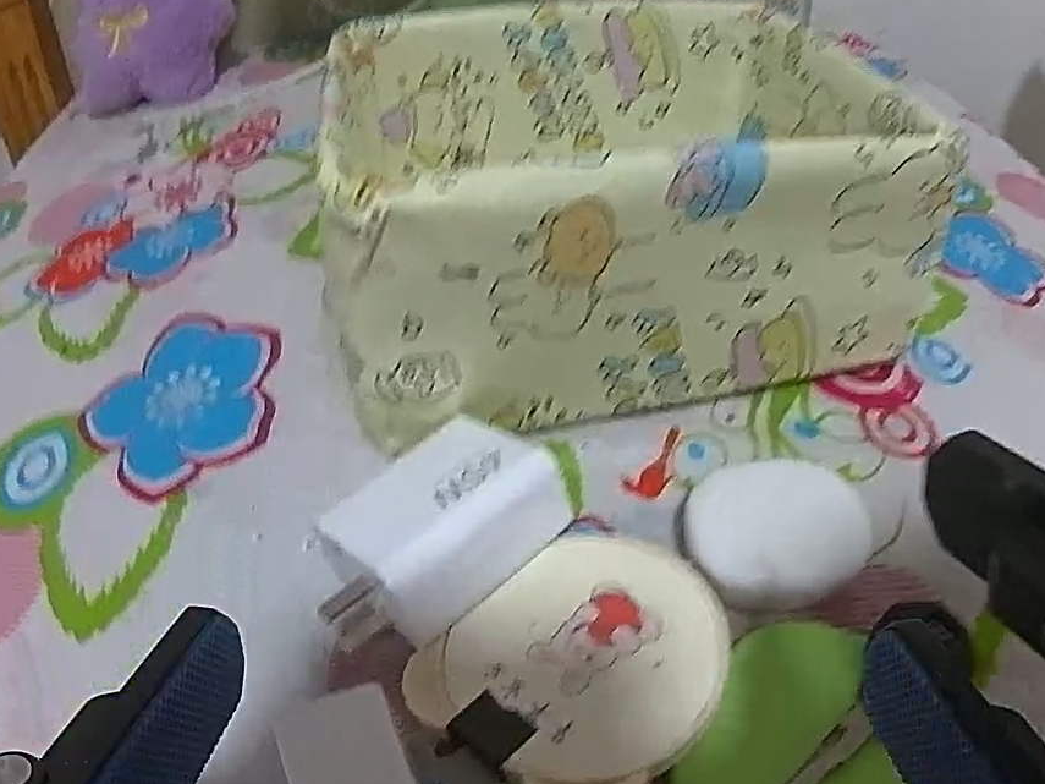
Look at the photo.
Q1. Is the width of the large white charger shorter than 82 millimeters? (yes/no)
A1. yes

Q2. The round cream tin at x=584, y=648 doesn't move. Which direction in the frame, up or down, does the yellow fabric box at x=627, y=232 have to travel to reach it?
A2. down

Q3. How far should the round cream tin at x=584, y=648 move left/right, up/down and forward/back, in the camera's frame, to reach where the large white charger at x=444, y=520 is? In mm, please.
A3. left: 36 millimeters / up: 31 millimeters / forward: 10 millimeters

Q4. In the frame, is the yellow fabric box at x=627, y=232 to the right or to the left of the large white charger?
A4. right

